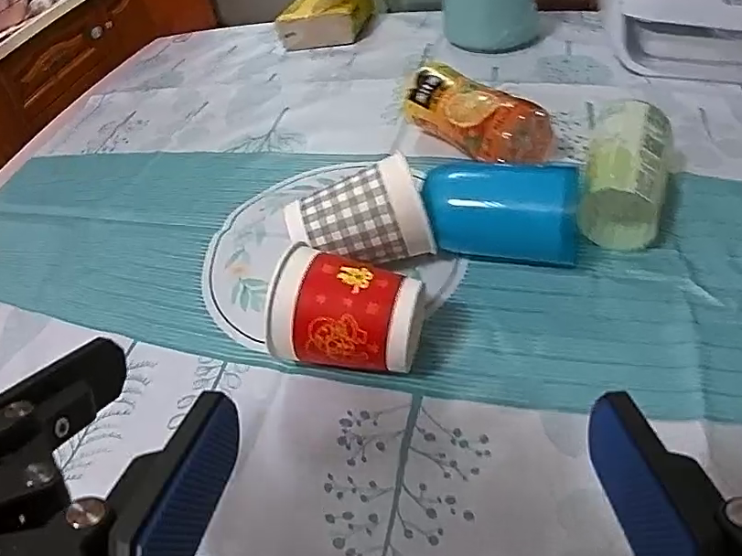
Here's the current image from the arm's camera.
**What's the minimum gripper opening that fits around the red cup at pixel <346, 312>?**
8.4 centimetres

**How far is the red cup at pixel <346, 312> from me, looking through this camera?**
29.1 centimetres

